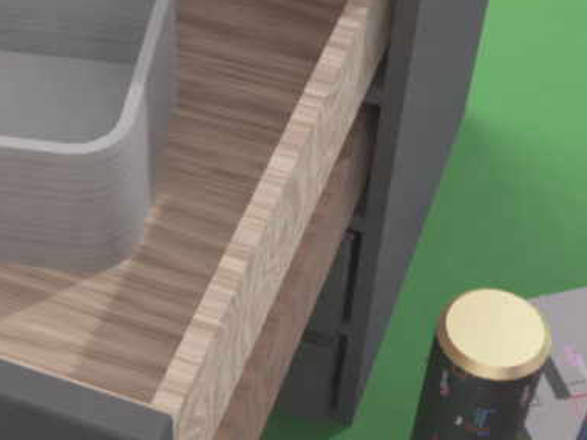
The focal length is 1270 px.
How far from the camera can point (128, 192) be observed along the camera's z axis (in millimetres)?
443

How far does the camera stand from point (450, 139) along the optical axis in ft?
2.764

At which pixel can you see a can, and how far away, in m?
(476, 396), 0.604 m

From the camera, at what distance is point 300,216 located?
466 mm

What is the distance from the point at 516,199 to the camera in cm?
84.9

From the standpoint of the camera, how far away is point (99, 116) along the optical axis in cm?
51.1

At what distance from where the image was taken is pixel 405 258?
762 millimetres

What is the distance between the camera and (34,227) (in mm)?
444
